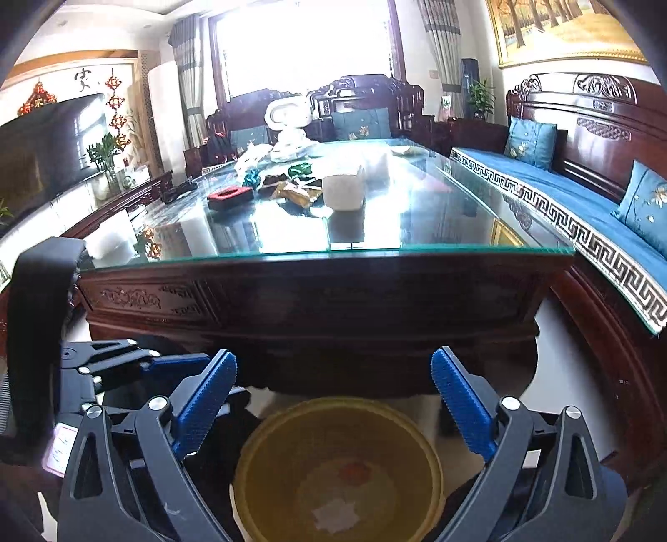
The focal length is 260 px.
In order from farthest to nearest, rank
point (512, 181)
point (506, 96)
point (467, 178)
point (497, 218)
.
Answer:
1. point (506, 96)
2. point (512, 181)
3. point (467, 178)
4. point (497, 218)

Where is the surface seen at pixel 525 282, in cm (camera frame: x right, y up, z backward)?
(24.2, -0.4, -25.4)

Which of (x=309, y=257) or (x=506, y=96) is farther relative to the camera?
(x=506, y=96)

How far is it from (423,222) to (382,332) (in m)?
0.147

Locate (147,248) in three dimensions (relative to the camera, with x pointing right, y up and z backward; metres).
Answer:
(-0.289, 0.049, -0.324)

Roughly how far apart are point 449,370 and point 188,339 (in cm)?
40.0

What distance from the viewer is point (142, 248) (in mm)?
331

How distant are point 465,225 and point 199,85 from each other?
300.9cm

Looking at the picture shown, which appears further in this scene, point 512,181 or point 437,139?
point 437,139

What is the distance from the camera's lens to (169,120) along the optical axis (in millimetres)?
1858

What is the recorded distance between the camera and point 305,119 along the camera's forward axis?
1.119 meters

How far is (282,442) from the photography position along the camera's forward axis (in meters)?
0.349

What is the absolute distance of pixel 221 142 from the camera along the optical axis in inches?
75.74

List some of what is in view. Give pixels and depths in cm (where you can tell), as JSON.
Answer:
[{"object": "red box", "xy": [229, 196], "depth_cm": 38.4}, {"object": "white scrap", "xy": [336, 515]}, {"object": "orange scrap", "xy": [354, 471], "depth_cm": 43.7}, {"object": "white cup", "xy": [344, 192], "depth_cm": 30.2}]

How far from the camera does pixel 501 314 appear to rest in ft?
0.943

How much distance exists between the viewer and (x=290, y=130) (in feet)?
3.876

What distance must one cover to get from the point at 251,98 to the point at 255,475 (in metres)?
2.755

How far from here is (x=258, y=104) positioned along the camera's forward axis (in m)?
1.991
